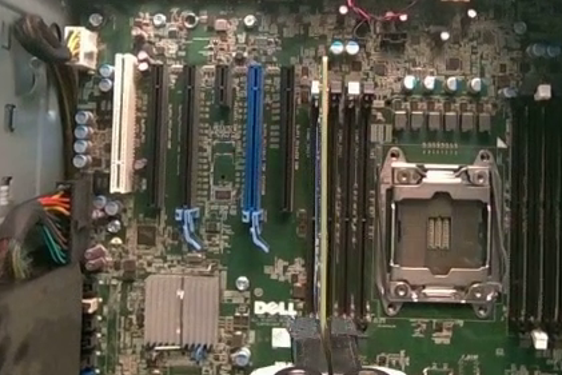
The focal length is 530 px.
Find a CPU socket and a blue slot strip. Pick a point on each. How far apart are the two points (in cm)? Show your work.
CPU socket: at (439, 248), depth ≈ 32.6 cm
Blue slot strip: at (252, 215), depth ≈ 32.0 cm
Gap in the image plane ≈ 11.7 cm
Depth gap = 32.6 - 32.0 = 0.6 cm
Straight-line distance = √(gap in the image plane² + depth gap²) = √(11.7² + 0.6²) = 11.7 cm
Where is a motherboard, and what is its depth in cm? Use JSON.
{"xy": [294, 162], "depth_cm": 33.3}
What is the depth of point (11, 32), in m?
0.28
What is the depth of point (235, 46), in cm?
33.9
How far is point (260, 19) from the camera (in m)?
0.34
